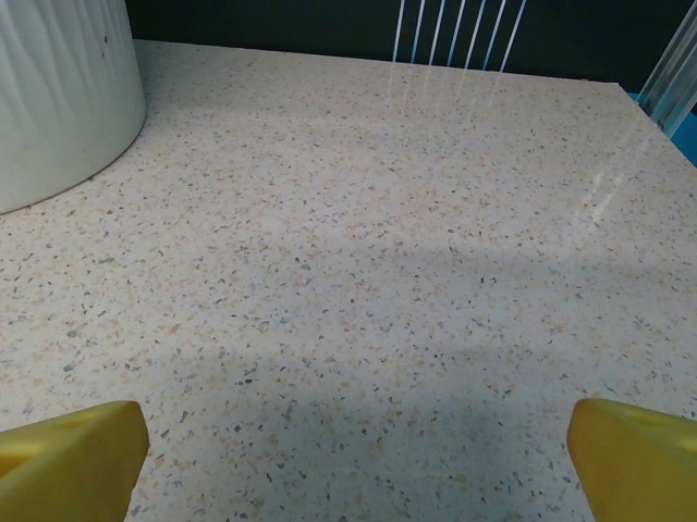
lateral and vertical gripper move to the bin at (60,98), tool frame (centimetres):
left: 15 and up: 5
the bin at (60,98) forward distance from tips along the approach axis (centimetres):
16
